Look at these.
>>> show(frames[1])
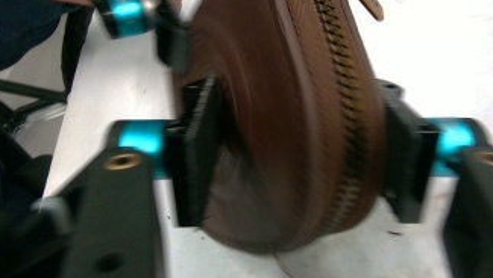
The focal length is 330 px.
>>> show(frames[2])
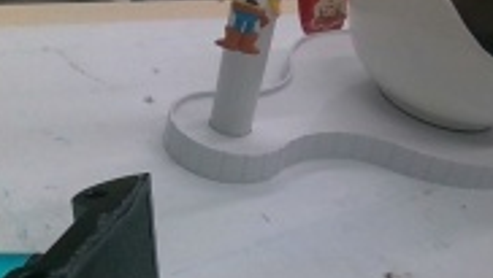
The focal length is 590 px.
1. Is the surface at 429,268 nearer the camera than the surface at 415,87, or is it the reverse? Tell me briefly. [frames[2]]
The surface at 429,268.
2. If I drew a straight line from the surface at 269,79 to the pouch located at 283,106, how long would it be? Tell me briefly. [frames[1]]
Close to 0.008 metres.
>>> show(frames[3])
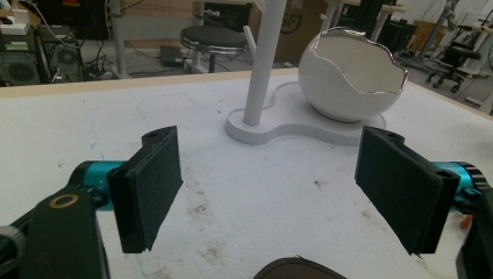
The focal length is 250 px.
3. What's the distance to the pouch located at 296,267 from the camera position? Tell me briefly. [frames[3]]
0.140 metres.
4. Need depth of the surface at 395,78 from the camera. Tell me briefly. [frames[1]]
0.172 metres.
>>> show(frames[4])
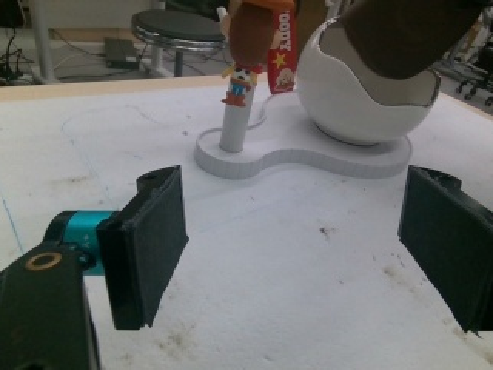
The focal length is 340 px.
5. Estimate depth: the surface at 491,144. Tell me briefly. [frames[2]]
Estimated at 0.326 metres.
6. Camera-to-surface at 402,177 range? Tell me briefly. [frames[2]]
Estimated at 0.302 metres.
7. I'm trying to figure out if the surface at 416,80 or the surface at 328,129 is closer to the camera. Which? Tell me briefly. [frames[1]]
the surface at 328,129
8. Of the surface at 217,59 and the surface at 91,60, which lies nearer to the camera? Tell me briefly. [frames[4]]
Pretty sure it's the surface at 91,60.
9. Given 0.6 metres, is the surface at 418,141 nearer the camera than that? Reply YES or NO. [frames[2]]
YES
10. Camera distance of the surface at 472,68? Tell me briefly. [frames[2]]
Roughly 0.284 metres from the viewpoint.
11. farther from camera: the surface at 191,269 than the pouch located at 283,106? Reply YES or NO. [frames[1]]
YES
